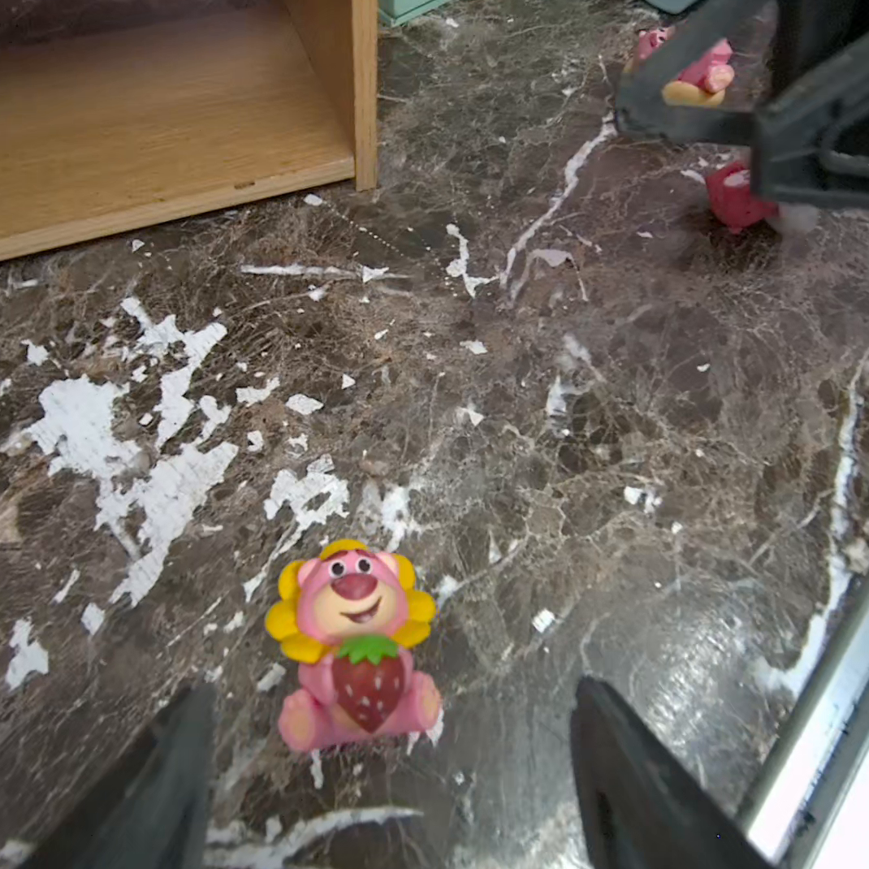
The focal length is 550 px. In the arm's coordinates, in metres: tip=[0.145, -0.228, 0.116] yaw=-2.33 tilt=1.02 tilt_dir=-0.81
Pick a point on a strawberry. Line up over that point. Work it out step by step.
Strawberry: pixel (365, 669)
Spot straight below the gripper: (378, 727)
Gap right in the picture ≈ -0.003 m
Gap up in the picture ≈ 0.014 m
Picture right, in the arm's axes = (cos(yaw), sin(yaw)) = (cos(-2.33), sin(-2.33)) = (-0.688, -0.725)
Picture up, in the arm's axes = (-sin(yaw), cos(yaw)) = (0.725, -0.688)
Move = gap right × picture right + gap up × picture up = -0.003 × (-0.688, -0.725) + 0.014 × (0.725, -0.688) = (0.012, -0.007) m
Goal = tip + move = (0.145, -0.228) + (0.012, -0.007) = (0.157, -0.235) m
Distance to move = √(0.012² + (-0.007)²) = 0.014 m
Lined up already (within 0.02 m)? 0.014 < 0.02, so yes
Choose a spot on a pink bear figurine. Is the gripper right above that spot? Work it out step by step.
Pink bear figurine: pixel (349, 618)
Spot straight below the gripper: (378, 727)
Gap right in the picture ≈ -0.008 m
Gap up in the picture ≈ 0.028 m
Picture right, in the arm's axes = (cos(yaw), sin(yaw)) = (cos(-2.33), sin(-2.33)) = (-0.688, -0.725)
Picture up, in the arm's axes = (-sin(yaw), cos(yaw)) = (0.725, -0.688)
Move = gap right × picture right + gap up × picture up = -0.008 × (-0.688, -0.725) + 0.028 × (0.725, -0.688) = (0.026, -0.013) m
Goal = tip + move = (0.145, -0.228) + (0.026, -0.013) = (0.171, -0.241) m
Distance to move = √(0.026² + (-0.013)²) = 0.029 m
Lined up (within 0.02 m)? 0.029 ≥ 0.02, so no
